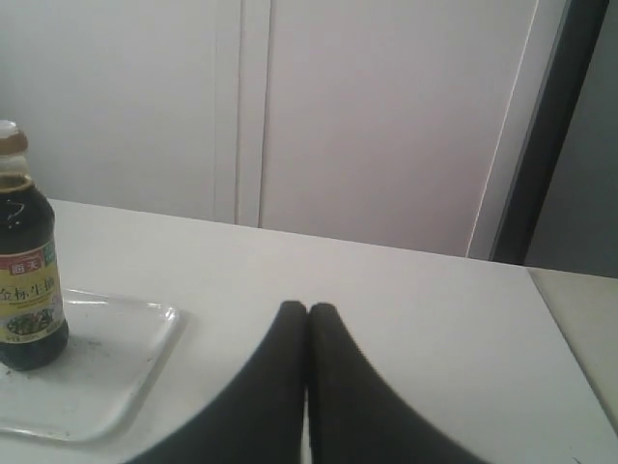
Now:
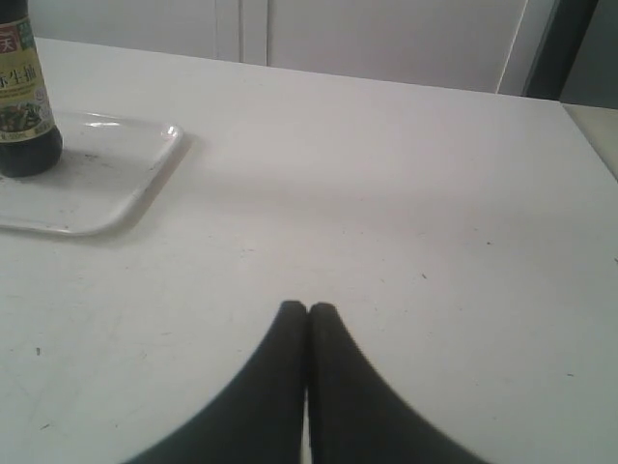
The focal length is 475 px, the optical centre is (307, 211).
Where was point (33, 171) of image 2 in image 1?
[40, 366]
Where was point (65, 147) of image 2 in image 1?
[70, 334]
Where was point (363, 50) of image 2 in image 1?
[348, 193]
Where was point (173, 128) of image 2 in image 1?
[170, 309]
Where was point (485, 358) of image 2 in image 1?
out of view
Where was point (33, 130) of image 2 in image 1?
[45, 331]
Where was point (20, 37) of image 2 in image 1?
[45, 256]
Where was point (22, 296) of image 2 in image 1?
out of view
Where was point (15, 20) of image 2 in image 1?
[42, 245]
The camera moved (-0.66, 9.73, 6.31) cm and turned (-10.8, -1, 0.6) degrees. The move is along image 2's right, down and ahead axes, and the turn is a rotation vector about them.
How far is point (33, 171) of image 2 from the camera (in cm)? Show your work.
Match in image 1: (40, 366)
Lens distortion: small
Corrected for the turn = (40, 366) rotated by (10.8, 1, -0.6) degrees = (63, 273)
Disparity in y = 273 - 171 = 102 px
Pixels from centre = 273 - 211 = 62 px
Depth = (focal length * move down - pixels from centre * move ahead) / disparity = (475 * 9.73 - 62 * 6.31) / 102 = (4621.75 - 391.22) / 102 = 4230.53 / 102 = 41.5 cm
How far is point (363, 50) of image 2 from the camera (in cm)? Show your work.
Match in image 1: (348, 193)
Lens distortion: small
Corrected for the turn = (348, 193) rotated by (10.8, 1, -0.6) degrees = (357, 101)
Disparity in y = 101 - 50 = 51 px
Pixels from centre = 101 - 211 = -110 px
Depth = (focal length * move down - pixels from centre * move ahead) / disparity = (475 * 9.73 - (-110) * 6.31) / 51 = (4621.75 - (-694.1)) / 51 = 5315.85 / 51 = 104.2 cm
